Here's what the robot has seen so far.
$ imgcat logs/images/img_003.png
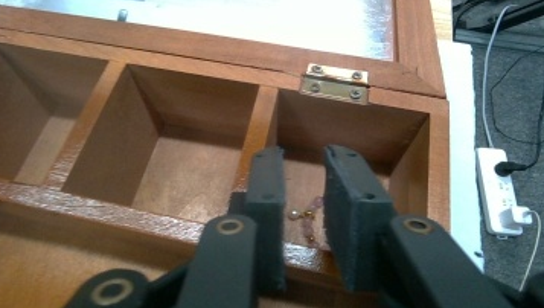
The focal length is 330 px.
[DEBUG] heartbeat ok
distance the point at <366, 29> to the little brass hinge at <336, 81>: 5 cm
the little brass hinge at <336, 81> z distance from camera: 13 cm
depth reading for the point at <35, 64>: 15 cm
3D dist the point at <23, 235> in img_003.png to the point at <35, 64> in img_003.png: 8 cm
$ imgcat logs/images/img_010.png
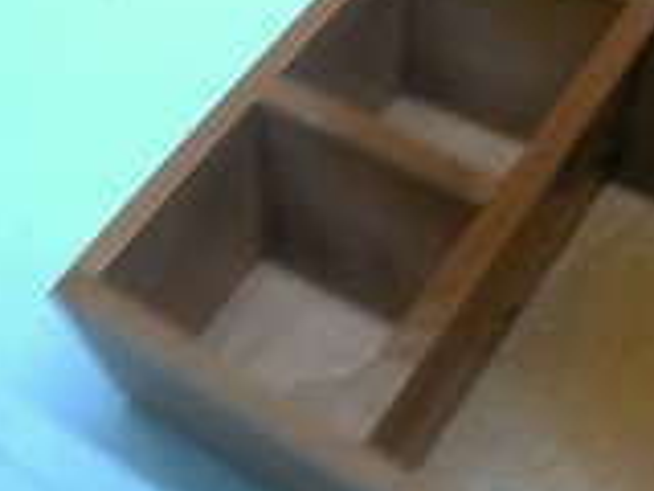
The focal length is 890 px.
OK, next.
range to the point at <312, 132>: 19 cm
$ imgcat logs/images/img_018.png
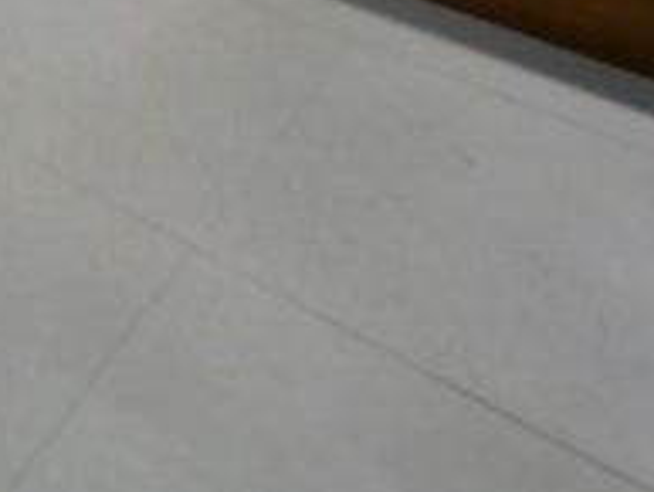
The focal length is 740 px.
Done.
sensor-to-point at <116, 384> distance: 19 cm
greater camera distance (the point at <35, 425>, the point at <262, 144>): the point at <262, 144>
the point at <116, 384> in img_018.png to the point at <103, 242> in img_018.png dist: 4 cm
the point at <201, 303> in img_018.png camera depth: 20 cm
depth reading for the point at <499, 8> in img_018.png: 24 cm
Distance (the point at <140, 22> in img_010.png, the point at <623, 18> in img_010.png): 16 cm
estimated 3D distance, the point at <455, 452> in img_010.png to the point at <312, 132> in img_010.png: 8 cm
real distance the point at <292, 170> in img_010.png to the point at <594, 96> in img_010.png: 7 cm
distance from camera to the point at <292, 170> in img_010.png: 21 cm
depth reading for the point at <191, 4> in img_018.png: 26 cm
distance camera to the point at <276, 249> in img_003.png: 8 cm
